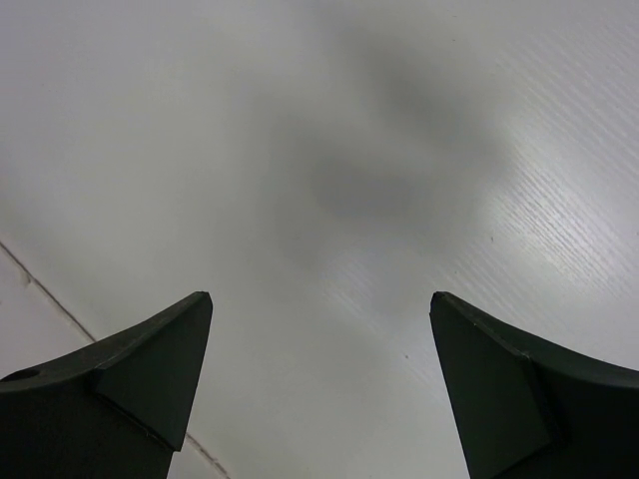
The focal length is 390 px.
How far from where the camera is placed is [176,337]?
0.113 meters

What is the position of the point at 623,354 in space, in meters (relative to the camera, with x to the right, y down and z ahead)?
(0.189, 0.070, 0.248)

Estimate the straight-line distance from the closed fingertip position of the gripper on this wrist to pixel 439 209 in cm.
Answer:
14.3

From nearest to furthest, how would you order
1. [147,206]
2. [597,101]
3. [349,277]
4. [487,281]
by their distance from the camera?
[597,101]
[487,281]
[349,277]
[147,206]

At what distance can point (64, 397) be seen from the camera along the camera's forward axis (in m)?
0.065

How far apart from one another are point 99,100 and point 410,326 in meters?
0.307

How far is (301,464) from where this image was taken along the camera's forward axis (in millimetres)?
355

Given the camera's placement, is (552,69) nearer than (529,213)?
Yes

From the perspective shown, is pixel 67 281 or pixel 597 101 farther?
pixel 67 281

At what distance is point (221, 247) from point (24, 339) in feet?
0.919

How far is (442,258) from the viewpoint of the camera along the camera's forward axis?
268 millimetres

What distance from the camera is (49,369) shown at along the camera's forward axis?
0.078 m

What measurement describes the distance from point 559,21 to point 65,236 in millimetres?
423

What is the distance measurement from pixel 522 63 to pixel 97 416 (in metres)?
0.257

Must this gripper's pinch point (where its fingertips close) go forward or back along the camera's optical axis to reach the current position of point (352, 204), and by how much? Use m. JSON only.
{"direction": "forward", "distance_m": 0.128}

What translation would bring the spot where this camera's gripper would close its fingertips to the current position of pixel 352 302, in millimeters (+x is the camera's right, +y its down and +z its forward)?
(22, 22, 148)

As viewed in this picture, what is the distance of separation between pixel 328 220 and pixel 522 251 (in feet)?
0.429

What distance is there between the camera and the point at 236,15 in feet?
0.876

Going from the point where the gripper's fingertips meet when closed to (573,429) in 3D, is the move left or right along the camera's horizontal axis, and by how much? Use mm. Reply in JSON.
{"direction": "right", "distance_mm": 44}

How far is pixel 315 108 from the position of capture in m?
0.267

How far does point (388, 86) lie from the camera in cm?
25.0

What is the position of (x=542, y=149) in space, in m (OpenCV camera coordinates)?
(0.129, -0.057, 0.232)

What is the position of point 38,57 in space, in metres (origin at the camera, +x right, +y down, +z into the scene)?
(-0.242, -0.157, 0.327)

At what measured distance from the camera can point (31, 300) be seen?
401 millimetres

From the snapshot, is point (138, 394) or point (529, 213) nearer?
point (138, 394)

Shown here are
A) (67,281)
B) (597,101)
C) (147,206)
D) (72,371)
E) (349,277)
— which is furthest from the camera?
(67,281)

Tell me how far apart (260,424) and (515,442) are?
1.033 feet
